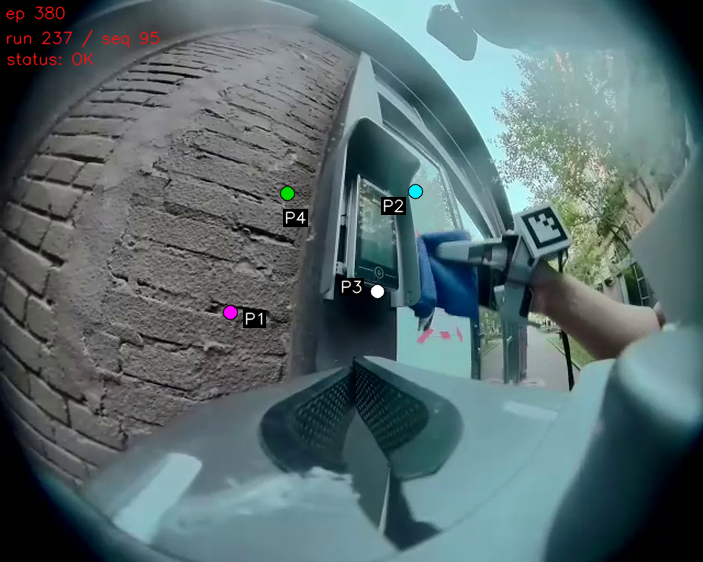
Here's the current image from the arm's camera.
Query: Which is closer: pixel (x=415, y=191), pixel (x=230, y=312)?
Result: pixel (x=230, y=312)
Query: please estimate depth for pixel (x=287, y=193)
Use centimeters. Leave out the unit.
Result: 30.0
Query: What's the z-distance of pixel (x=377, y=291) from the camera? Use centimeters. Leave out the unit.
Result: 21.9
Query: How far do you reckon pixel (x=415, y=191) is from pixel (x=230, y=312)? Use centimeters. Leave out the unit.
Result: 93.4
